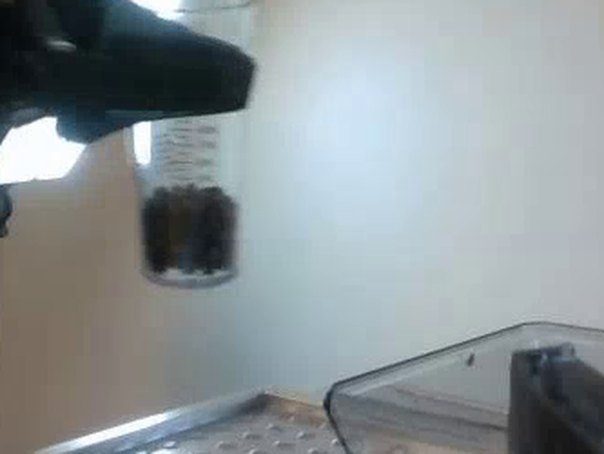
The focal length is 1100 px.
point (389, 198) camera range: 138 centimetres.
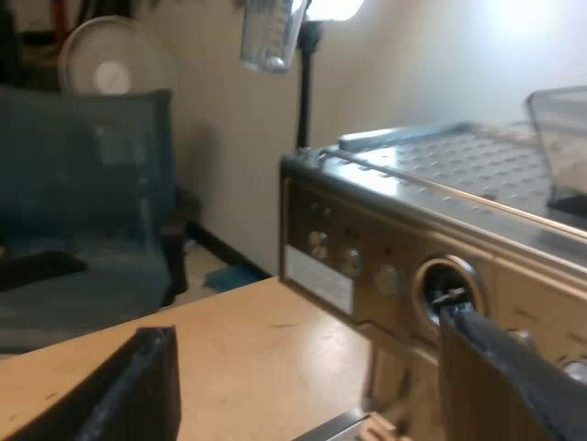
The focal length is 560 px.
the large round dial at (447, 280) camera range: 28 centimetres.
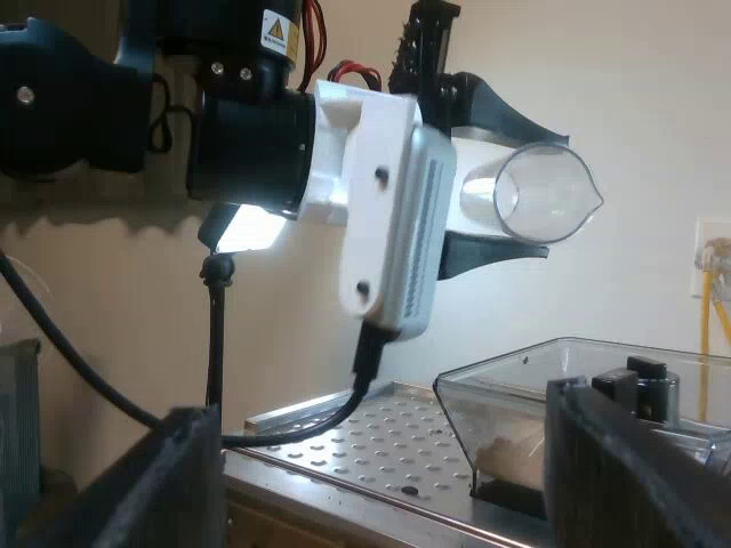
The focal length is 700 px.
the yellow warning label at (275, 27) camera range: 31 centimetres.
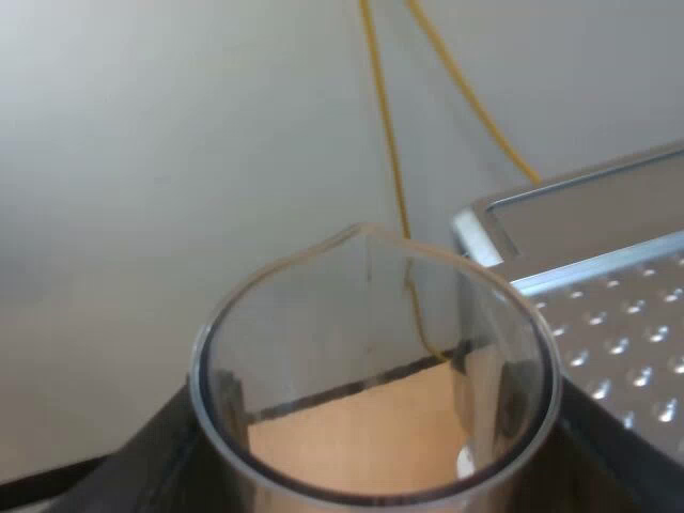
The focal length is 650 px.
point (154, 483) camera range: 8 centimetres.
